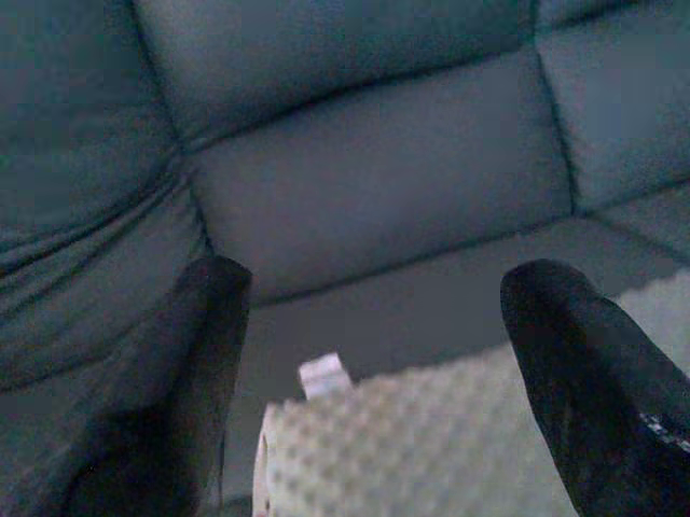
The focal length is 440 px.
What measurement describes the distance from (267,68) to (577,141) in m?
0.438

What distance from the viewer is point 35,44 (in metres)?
0.462

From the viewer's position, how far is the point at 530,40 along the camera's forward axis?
23.86 inches

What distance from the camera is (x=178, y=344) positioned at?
0.217 ft

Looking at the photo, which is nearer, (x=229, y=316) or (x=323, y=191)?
(x=229, y=316)

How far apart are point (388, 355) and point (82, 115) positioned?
0.448 meters

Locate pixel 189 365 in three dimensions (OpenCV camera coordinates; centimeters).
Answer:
(-2.4, 1.6, 6.4)

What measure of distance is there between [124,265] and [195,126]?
206 mm

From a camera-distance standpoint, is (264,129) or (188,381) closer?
(188,381)

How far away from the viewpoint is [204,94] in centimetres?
55.7

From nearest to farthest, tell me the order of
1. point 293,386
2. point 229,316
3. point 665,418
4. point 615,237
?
point 665,418
point 229,316
point 293,386
point 615,237

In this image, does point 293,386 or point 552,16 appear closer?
point 293,386

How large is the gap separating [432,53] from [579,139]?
24.2 centimetres

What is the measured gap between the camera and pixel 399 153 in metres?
0.584

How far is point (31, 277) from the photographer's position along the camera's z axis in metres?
0.525

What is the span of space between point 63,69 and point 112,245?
0.684ft

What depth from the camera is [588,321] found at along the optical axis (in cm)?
7.2

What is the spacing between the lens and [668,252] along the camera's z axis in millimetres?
502

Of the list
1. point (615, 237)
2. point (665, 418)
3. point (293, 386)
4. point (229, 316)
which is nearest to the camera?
point (665, 418)

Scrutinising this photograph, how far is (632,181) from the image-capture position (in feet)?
2.006

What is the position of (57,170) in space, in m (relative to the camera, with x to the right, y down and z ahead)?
(-0.345, -0.102, 0.509)

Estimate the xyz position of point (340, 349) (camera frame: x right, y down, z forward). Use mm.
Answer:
(-10, 102, 479)

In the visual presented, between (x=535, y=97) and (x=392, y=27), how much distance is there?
223mm
